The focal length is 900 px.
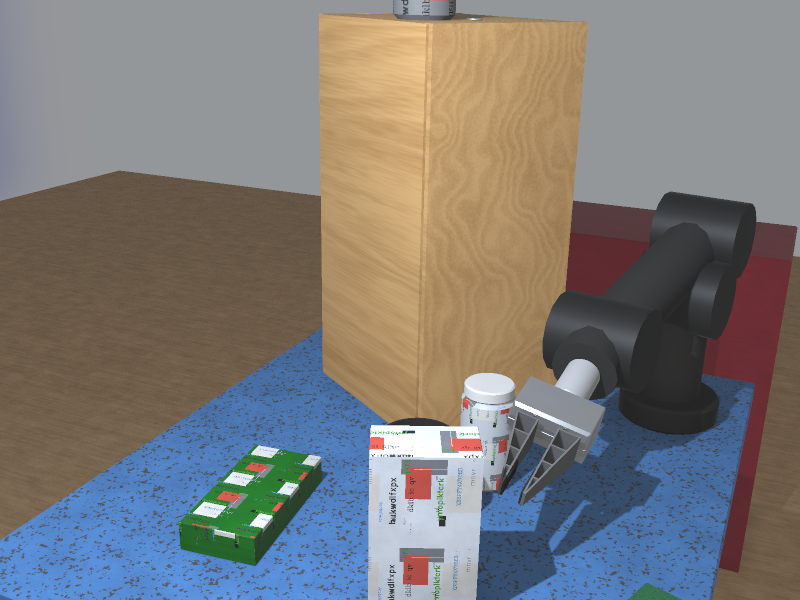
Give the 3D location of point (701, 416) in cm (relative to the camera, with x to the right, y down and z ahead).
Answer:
(40.5, 15.6, 120.6)

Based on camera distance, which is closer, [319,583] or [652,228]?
[319,583]

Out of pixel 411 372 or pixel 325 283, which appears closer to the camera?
pixel 411 372

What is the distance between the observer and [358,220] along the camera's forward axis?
1209 millimetres

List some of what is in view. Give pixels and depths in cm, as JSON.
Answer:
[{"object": "box", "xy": [424, 512], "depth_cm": 81.6}]

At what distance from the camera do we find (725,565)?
90.16 inches

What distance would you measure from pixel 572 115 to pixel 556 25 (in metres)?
0.116

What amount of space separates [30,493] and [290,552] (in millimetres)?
1899

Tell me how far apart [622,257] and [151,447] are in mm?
1353

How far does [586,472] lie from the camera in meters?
1.116

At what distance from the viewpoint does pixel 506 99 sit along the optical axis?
3.543 ft

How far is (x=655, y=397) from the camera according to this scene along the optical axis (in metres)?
1.235

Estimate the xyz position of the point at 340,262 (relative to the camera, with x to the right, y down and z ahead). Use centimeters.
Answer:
(-8.4, -5.3, 127.4)

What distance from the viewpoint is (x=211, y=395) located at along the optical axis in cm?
319.5

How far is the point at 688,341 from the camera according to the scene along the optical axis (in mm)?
1195

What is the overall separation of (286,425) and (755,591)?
153.7 centimetres

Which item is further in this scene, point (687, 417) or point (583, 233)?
point (583, 233)

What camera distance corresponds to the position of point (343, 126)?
1201 mm
